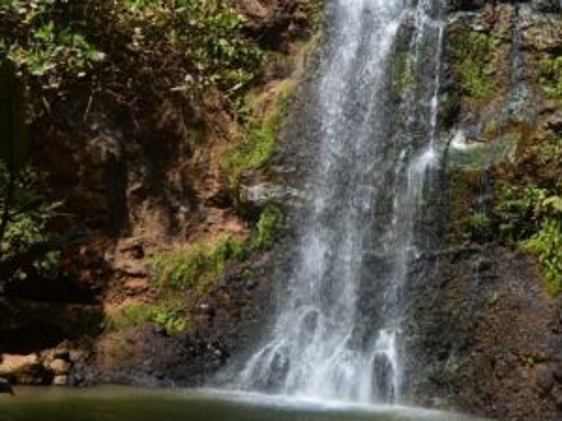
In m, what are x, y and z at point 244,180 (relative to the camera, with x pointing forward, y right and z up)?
(15.61, -0.56, 0.47)

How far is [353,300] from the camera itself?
13968mm

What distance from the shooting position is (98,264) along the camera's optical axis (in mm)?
15128

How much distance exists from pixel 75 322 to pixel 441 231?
534 centimetres

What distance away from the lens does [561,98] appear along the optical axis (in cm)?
1383

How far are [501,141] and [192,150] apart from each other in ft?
16.5

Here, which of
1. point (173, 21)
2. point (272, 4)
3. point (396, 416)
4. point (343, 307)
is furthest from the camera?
point (272, 4)

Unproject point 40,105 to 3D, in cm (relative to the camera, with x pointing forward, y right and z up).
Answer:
(1319, -313, 137)

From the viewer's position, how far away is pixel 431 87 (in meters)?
15.1

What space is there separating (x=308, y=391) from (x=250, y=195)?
3.60 metres

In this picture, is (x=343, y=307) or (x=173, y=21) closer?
(x=173, y=21)

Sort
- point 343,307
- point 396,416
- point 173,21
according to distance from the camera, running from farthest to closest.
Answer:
1. point 343,307
2. point 396,416
3. point 173,21

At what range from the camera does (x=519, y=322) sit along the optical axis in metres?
12.5

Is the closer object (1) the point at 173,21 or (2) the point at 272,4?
(1) the point at 173,21

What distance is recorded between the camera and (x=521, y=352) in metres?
12.2

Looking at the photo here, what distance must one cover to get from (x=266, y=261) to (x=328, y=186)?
1469mm

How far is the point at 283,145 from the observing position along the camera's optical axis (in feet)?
51.8

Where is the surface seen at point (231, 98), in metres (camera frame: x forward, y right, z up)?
(16.35, -0.81, 1.84)

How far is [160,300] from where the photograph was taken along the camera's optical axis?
14903 mm

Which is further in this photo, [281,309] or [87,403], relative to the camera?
[281,309]

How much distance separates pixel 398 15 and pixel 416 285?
16.0 feet

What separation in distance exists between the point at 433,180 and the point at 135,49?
552 centimetres

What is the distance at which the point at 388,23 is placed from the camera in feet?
52.7
